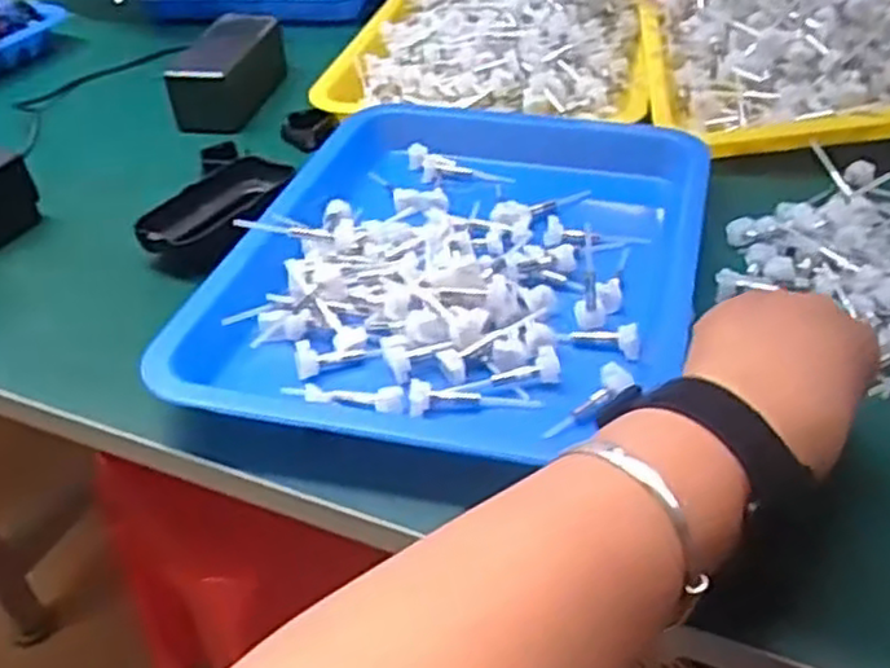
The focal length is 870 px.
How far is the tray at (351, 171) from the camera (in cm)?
53.5
